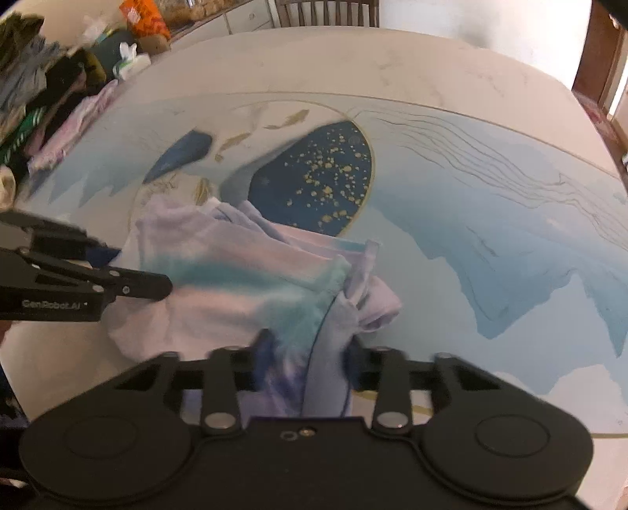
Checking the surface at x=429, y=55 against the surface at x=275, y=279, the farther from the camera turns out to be the surface at x=429, y=55.
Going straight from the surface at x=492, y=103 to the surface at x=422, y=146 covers 15.0 cm.
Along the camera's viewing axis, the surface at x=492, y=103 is 26.0 cm out.
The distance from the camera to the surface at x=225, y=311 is 15.8 cm.
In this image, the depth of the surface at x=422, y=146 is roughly 23.9 cm.
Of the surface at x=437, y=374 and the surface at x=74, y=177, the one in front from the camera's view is the surface at x=437, y=374.
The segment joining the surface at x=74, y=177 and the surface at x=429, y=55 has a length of 58.9 cm.
